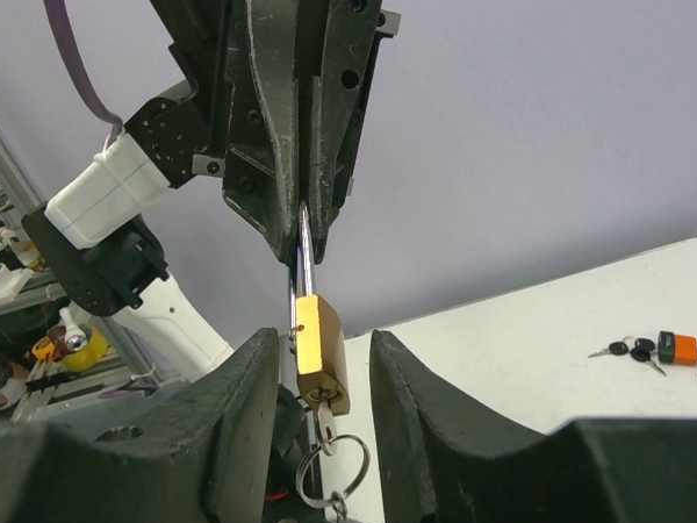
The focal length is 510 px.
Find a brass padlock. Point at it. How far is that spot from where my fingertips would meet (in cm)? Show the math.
Where the fingertips would meet: at (323, 340), depth ~ 14.9 cm
Brass padlock: at (321, 363), depth ~ 12.6 cm
Ahead = object depth - fingertip depth = 12.6 - 14.9 = -2.3 cm
Right of the fingertips ~ 0.0 cm
Down from the fingertips ~ 0.3 cm
Straight-line distance = sqrt(ahead**2 + right**2 + down**2) = sqrt((-2.3)**2 + 0.0**2 + 0.3**2) = 2.3 cm
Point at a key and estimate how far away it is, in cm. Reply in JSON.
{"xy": [615, 349], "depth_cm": 70.3}
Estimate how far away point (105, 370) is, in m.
0.988
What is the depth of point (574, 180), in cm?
81.1
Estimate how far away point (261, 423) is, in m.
0.109
